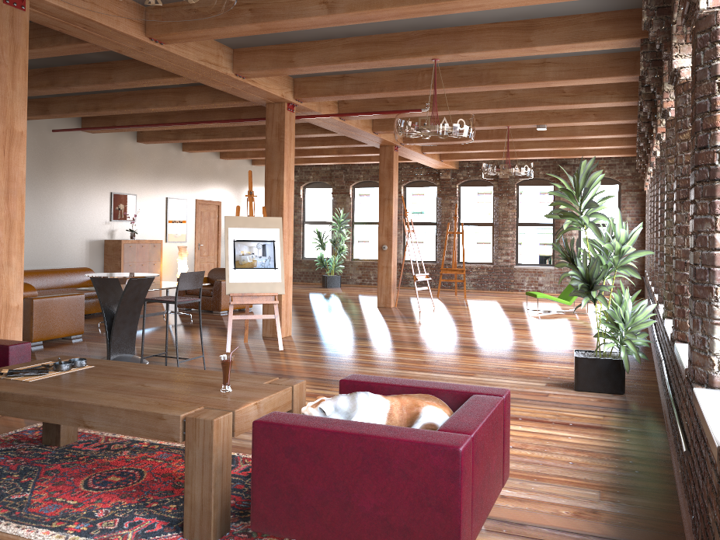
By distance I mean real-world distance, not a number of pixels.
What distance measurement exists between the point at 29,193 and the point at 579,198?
8.81 metres

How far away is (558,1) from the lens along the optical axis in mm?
5029

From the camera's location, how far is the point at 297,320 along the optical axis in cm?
1095

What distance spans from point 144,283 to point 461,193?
11.8m

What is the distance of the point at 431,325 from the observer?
10.7m

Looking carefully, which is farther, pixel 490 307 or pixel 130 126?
pixel 490 307

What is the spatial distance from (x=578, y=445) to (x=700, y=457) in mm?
1801

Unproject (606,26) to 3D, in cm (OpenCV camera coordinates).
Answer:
(220, -217, 604)

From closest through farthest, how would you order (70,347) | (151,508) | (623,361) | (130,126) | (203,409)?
1. (203,409)
2. (151,508)
3. (623,361)
4. (70,347)
5. (130,126)

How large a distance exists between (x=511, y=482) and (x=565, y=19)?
14.0 feet

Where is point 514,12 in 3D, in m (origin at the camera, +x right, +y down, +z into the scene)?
(1.39, -2.32, 6.08)

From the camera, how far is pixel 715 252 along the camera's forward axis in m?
3.09

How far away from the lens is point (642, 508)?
11.6 feet

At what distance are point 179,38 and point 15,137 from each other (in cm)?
184

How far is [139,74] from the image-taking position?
7922mm

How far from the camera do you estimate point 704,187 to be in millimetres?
3148

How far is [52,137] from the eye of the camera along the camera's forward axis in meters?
11.4

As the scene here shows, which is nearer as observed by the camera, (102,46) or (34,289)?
(102,46)

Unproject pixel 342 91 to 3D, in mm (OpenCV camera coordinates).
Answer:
(-215, -2254, 8565)

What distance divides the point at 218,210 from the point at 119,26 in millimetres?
10473

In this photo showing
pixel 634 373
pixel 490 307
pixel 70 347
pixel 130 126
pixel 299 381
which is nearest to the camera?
pixel 299 381

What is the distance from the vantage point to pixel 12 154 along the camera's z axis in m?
5.00

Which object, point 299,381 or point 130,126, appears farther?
point 130,126
